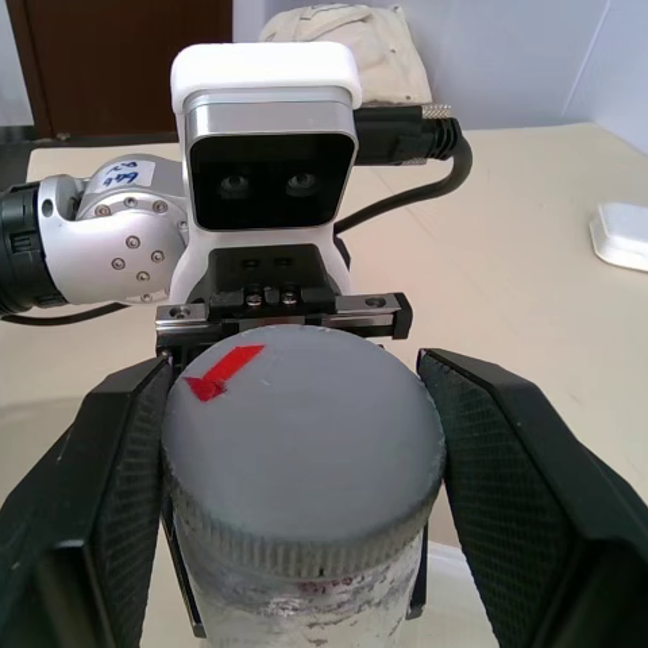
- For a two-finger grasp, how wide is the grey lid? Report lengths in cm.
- Roughly 4 cm.
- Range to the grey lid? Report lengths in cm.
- Roughly 8 cm.
